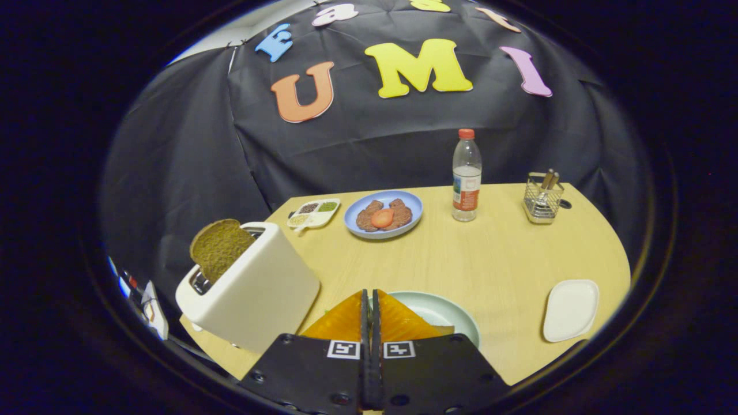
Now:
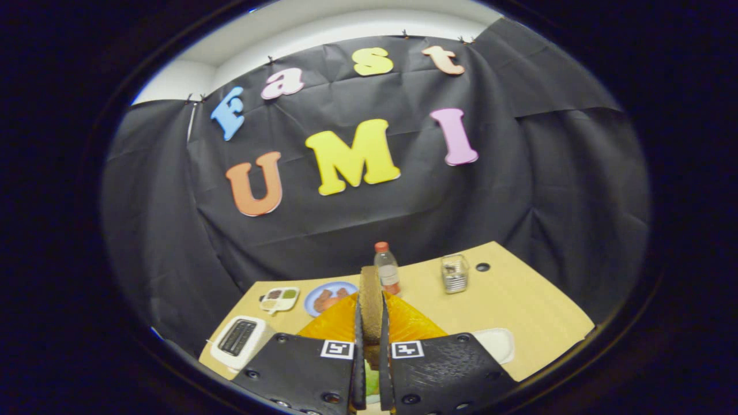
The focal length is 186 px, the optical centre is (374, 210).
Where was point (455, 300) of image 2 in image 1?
[541, 233]
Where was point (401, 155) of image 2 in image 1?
[473, 72]
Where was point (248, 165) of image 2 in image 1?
[296, 76]
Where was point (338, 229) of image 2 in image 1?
[399, 136]
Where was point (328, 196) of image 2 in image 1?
[389, 99]
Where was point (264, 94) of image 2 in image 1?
[315, 23]
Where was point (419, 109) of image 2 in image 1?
[487, 42]
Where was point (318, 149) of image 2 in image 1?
[379, 56]
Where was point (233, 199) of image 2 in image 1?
[276, 108]
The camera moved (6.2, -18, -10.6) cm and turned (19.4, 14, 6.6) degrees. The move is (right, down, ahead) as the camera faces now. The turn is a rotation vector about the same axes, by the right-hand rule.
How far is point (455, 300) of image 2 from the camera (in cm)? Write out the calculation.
Same point in image 1: (541, 233)
Lens distortion: too large to triangulate
Estimated depth ≈ 45.2 cm
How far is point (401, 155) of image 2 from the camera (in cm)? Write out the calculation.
Same point in image 1: (473, 72)
Lens distortion: too large to triangulate
Estimated depth ≈ 75.0 cm
